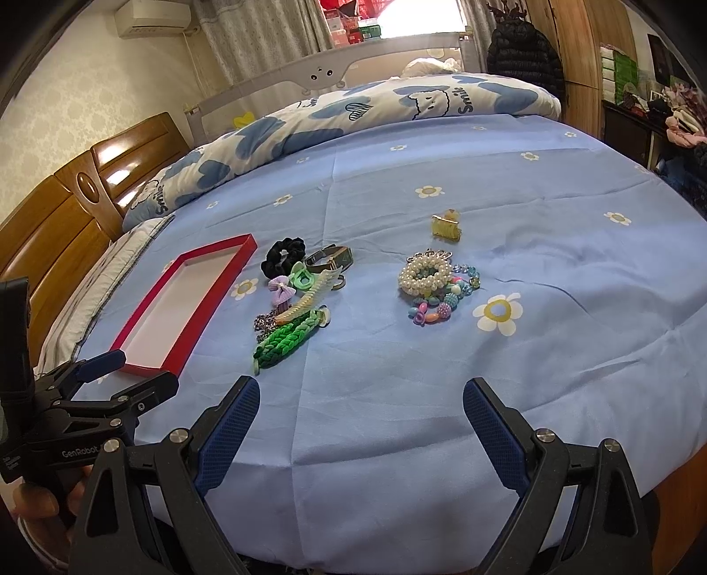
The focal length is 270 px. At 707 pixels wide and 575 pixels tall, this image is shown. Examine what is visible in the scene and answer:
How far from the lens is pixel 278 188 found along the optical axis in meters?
0.645

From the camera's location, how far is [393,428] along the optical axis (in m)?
0.176

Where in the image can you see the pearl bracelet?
(423, 276)

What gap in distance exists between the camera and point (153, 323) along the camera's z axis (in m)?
0.377

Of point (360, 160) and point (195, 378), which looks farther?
point (360, 160)

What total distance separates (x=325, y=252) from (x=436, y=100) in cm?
82.3

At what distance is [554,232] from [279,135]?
0.932 meters

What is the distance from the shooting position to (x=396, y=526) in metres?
0.129

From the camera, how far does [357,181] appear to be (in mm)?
535

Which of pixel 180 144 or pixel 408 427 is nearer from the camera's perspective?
pixel 408 427

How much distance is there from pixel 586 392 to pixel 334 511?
20.5cm

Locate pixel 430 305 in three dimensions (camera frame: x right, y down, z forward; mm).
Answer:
(69, 1, 257)

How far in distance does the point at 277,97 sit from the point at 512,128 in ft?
4.488

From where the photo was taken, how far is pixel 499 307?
0.216 meters

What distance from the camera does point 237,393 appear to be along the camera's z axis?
3.68 inches

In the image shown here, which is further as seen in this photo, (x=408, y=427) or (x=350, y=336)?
(x=350, y=336)

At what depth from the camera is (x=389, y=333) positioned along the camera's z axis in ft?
0.805

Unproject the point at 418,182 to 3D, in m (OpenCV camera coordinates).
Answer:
(0.111, -0.228, 0.466)
